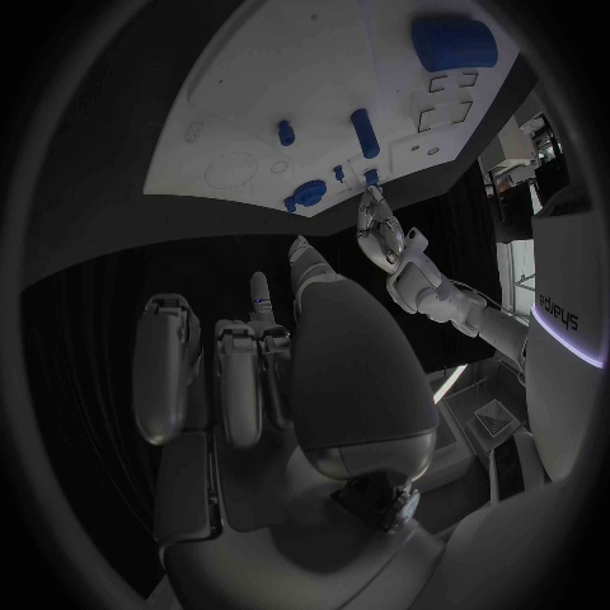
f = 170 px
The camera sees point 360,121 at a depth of 11.6 centimetres.
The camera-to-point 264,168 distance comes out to 18.7 centimetres.
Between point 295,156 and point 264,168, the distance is 4.6 centimetres.
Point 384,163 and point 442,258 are 137.5 centimetres apart.
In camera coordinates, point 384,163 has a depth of 23.8 centimetres.
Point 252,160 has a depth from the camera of 16.4 centimetres.
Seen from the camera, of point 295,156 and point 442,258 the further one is point 442,258.
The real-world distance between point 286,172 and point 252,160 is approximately 6.1 centimetres.
